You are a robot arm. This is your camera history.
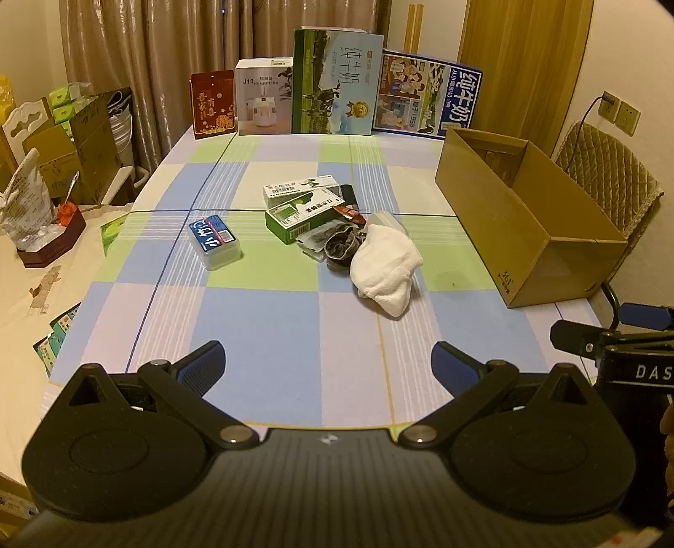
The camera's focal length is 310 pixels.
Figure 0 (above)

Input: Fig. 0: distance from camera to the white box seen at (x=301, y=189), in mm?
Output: 515 mm
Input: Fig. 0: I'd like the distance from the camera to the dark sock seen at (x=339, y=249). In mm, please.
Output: 413 mm
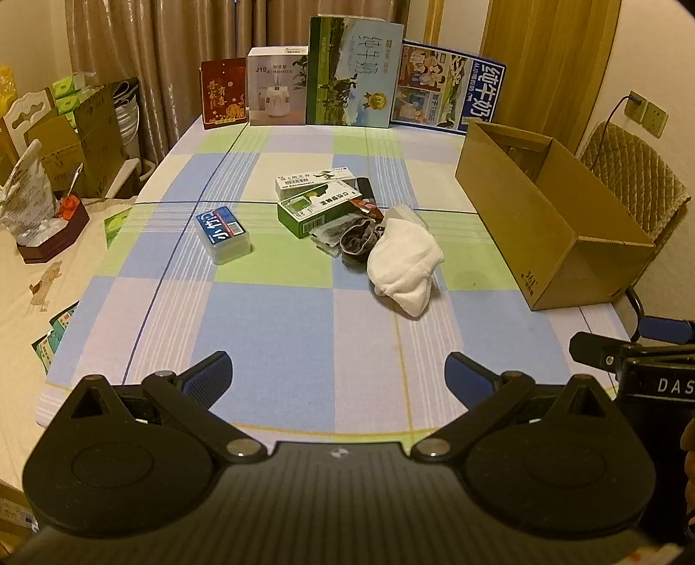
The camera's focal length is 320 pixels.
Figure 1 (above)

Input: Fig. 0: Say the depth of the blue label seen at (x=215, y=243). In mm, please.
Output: 407 mm
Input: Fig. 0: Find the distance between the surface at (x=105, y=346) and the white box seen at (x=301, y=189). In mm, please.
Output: 383 mm
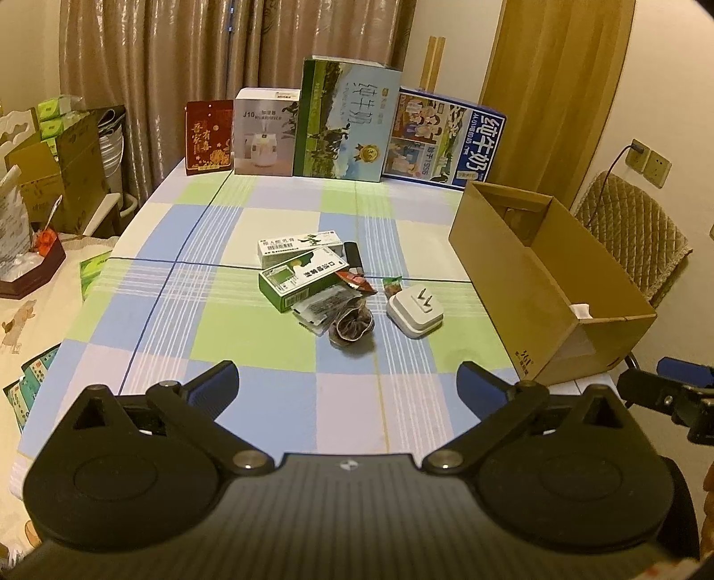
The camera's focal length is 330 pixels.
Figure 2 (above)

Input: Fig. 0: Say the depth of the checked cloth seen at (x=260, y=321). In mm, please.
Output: 363 mm
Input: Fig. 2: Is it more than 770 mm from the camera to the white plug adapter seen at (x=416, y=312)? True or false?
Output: false
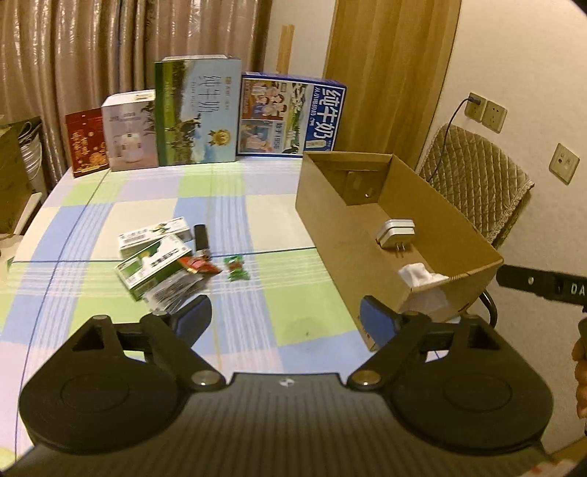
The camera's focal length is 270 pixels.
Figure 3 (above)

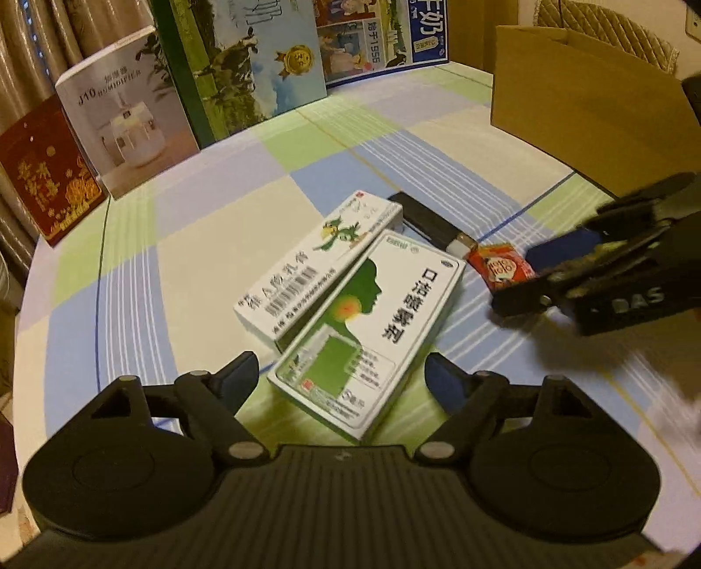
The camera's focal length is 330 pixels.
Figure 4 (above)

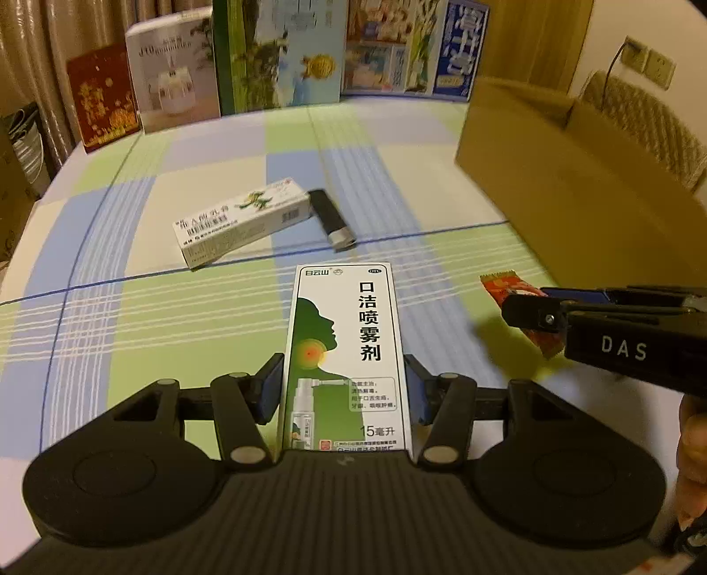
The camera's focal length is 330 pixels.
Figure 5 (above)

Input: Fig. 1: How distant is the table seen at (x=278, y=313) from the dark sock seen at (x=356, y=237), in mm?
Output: 135 mm
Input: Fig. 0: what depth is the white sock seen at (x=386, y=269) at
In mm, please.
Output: 360 mm
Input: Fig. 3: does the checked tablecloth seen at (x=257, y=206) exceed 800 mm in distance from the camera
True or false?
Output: false
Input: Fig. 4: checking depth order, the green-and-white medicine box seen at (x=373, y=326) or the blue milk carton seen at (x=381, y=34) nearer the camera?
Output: the green-and-white medicine box
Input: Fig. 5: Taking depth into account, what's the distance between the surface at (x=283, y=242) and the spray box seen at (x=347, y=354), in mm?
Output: 177 mm
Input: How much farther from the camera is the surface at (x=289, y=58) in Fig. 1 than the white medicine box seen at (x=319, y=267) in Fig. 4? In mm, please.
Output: 392 mm
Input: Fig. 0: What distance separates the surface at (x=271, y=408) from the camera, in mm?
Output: 290 mm
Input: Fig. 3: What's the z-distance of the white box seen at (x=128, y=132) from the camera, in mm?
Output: 549 mm
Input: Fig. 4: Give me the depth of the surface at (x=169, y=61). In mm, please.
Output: 278 mm
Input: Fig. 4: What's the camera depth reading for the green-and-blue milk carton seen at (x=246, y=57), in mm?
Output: 329 mm
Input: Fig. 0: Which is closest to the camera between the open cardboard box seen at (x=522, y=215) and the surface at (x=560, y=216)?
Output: the open cardboard box seen at (x=522, y=215)
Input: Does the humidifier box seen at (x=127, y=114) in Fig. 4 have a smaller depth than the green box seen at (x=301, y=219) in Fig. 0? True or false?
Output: true
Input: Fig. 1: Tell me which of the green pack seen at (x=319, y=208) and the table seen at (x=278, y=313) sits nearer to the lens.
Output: the table
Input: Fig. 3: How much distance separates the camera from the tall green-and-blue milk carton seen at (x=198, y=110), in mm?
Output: 577 mm
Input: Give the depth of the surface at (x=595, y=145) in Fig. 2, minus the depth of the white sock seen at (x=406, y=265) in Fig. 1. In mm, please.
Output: 483 mm
